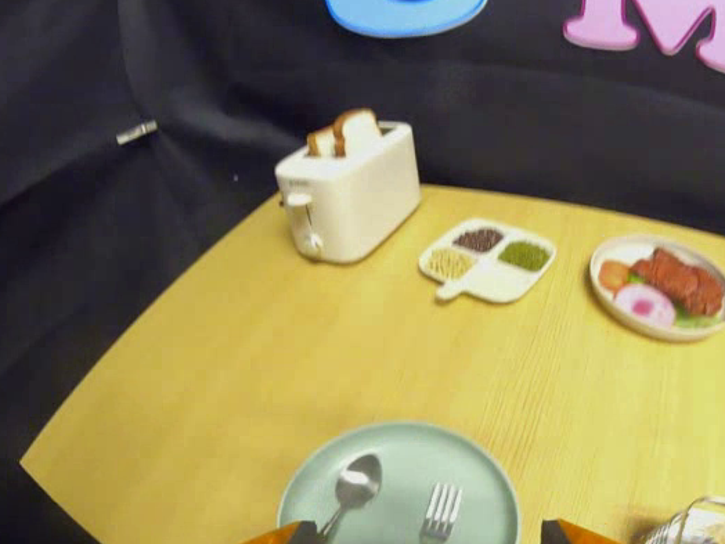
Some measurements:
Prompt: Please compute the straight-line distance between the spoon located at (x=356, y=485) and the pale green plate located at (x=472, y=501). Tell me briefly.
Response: Just about 4.1 in.

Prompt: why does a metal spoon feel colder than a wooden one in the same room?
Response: metal conducts heat away from your hand faster than wood does, so it feels colder even at the same temperature.

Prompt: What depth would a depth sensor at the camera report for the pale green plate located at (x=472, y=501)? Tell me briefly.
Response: Around 12.7 in.

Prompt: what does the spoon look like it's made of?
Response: shiny metal

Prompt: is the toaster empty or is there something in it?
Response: it has bread in it

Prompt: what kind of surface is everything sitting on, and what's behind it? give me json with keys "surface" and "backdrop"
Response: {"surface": "light wood-look table", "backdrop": "dark fabric"}

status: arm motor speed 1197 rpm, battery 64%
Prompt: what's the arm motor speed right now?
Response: 1197 rpm

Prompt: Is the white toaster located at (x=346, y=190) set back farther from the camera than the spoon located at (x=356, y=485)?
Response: yes

